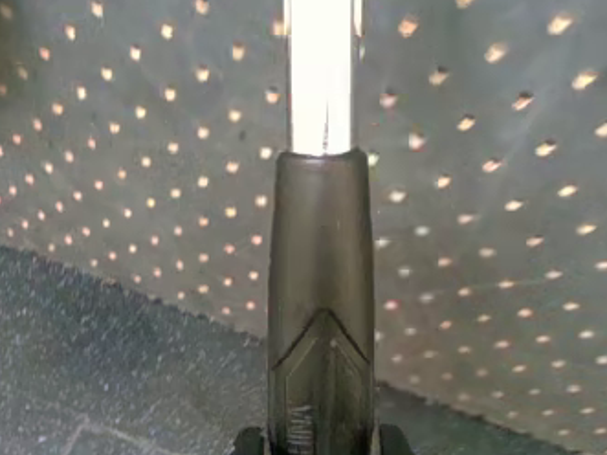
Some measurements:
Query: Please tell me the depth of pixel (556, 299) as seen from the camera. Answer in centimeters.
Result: 22.6 cm
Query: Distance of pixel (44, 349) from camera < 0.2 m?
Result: no
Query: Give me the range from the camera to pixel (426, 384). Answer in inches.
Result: 11.9 in
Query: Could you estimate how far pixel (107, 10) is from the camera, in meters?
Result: 0.204 m
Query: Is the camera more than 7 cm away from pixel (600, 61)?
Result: yes
